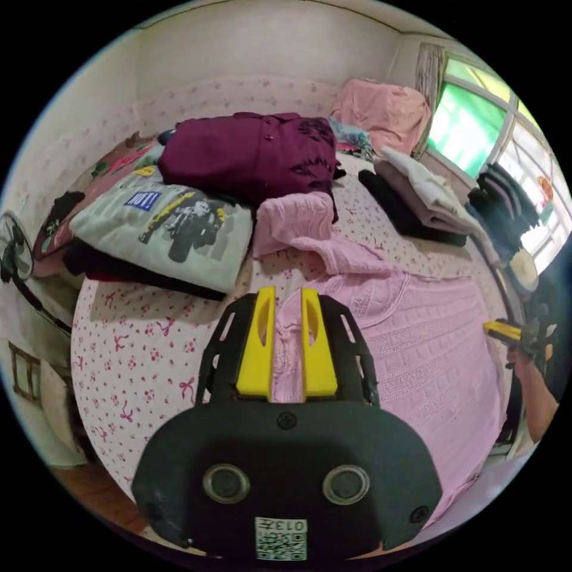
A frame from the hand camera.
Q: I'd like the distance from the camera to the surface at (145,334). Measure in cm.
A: Maybe 17.0 centimetres.
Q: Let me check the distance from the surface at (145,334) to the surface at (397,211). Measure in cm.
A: About 53.2 centimetres.
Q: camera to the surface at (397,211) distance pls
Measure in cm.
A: Roughly 32.2 centimetres from the viewpoint.
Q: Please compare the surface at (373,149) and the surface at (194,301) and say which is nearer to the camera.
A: The surface at (194,301), it seems.
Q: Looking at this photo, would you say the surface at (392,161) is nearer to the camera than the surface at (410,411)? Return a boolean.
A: False
